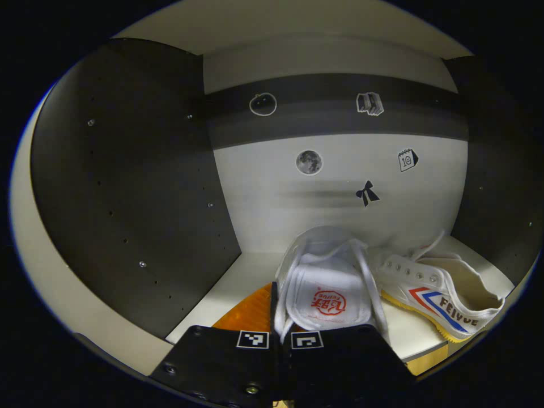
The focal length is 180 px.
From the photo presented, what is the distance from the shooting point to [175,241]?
193 mm

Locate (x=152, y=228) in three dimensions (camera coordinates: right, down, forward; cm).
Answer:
(-12.6, 2.8, 15.8)

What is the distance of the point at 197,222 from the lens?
0.24m

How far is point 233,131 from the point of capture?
26.1cm

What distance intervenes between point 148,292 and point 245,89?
0.33 meters

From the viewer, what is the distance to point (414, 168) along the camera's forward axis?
21.1 centimetres

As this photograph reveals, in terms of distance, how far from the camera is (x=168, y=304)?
146mm

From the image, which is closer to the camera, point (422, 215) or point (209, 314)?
point (209, 314)

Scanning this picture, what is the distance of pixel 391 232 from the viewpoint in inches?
10.38

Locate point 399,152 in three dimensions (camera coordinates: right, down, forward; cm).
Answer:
(18.6, -8.9, 20.9)

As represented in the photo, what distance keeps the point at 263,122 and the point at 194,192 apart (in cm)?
15.3

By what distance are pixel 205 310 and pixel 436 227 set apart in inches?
16.40

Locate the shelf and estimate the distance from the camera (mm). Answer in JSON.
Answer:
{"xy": [231, 277], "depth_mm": 262}

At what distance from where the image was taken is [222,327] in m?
0.08

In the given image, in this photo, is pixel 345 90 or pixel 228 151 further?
pixel 228 151

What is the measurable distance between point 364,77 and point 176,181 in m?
0.31

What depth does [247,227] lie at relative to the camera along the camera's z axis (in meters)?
0.33

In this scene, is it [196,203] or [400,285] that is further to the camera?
[196,203]
